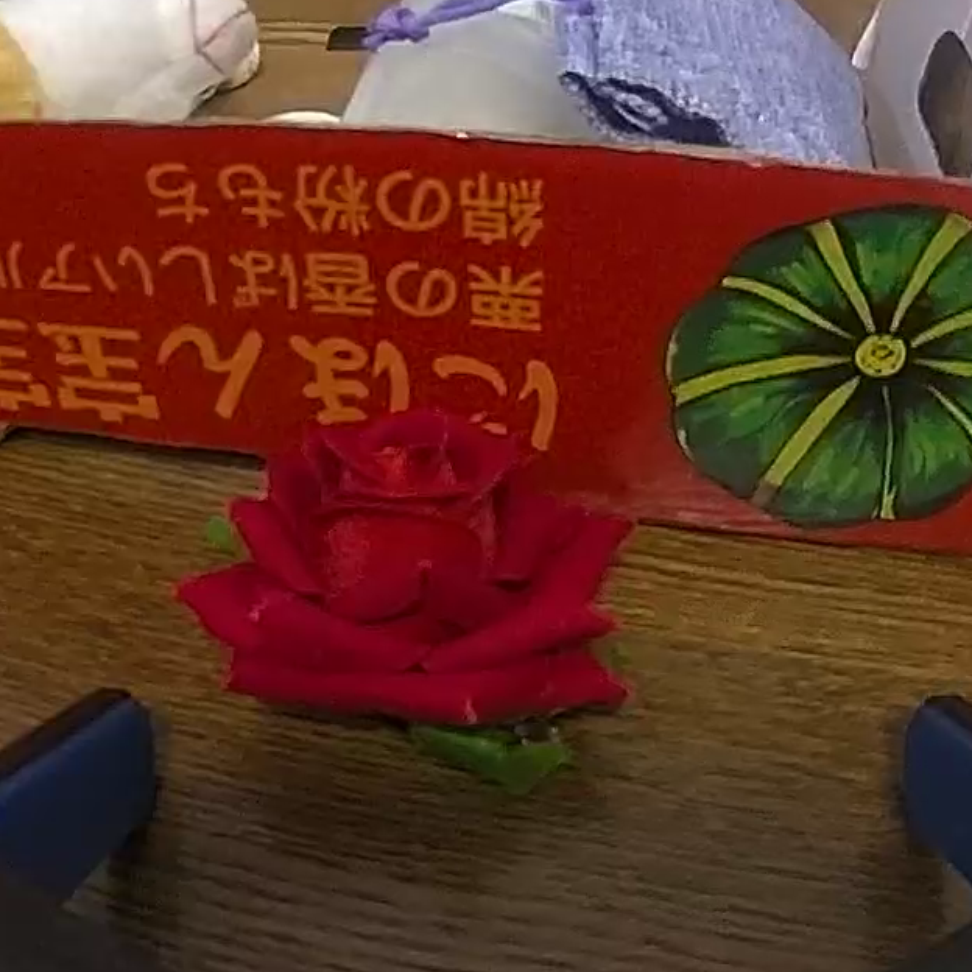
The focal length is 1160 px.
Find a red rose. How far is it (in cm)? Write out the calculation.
Location: (415, 575)
Edges: (230, 562), (606, 576)
Apparent span = sqrt((606 - 230)**2 + (576 - 562)**2) = 376 px
Real span ~ 5.1 cm
Depth = focal length * real span / apparent span = 1160 * 5.1 / 376 = 15.7 cm
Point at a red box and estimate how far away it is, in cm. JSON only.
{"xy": [158, 302], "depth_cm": 17.8}
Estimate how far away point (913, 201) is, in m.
0.148
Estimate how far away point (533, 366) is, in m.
0.176
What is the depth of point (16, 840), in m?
0.098
